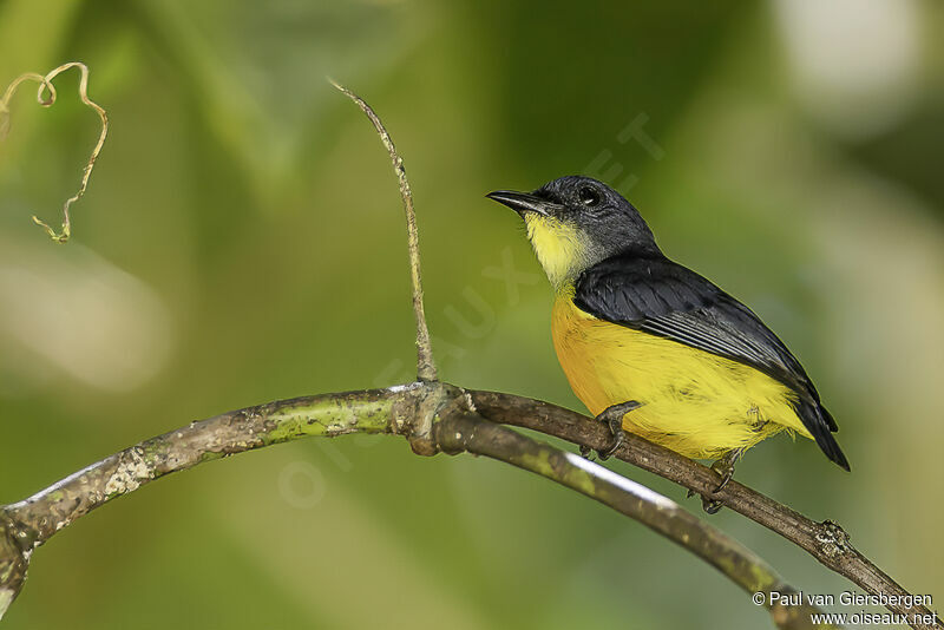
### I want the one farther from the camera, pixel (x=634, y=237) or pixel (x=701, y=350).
pixel (x=634, y=237)

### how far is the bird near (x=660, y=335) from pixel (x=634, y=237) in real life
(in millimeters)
49mm

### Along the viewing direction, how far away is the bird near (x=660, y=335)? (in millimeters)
251mm

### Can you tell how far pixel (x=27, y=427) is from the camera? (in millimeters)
341mm

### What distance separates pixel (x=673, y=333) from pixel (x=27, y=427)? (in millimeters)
174mm

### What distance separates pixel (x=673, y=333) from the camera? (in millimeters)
251mm

